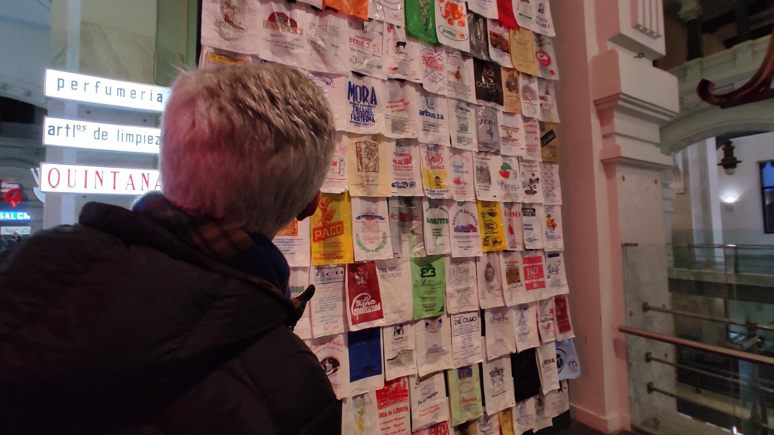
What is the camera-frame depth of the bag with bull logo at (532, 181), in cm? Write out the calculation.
Opposite edges: (529, 160), (533, 202)
Real size across the line of sight: about 23.5 cm
Size in the image = sqrt((533 - 529)^2 + (202 - 160)^2) = 42 px
Focal length: about 360 px
Distance = focal length * real size / size in the image = 360 * 23.5 / 42 = 201.4 cm
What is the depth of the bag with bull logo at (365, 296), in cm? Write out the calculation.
Opposite edges: (357, 263), (367, 328)
Real size across the line of sight: about 26.0 cm
Size in the image = sqrt((367 - 357)^2 + (328 - 263)^2) = 66 px
Distance = focal length * real size / size in the image = 360 * 26.0 / 66 = 141.8 cm
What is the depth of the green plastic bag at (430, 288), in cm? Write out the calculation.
Opposite edges: (427, 255), (430, 317)
Real size across the line of sight: about 27.2 cm
Size in the image = sqrt((430 - 427)^2 + (317 - 255)^2) = 62 px
Distance = focal length * real size / size in the image = 360 * 27.2 / 62 = 157.9 cm
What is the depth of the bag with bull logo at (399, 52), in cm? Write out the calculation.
Opposite edges: (401, 27), (401, 79)
Real size across the line of sight: about 22.5 cm
Size in the image = 79 - 27 = 52 px
Distance = focal length * real size / size in the image = 360 * 22.5 / 52 = 155.8 cm
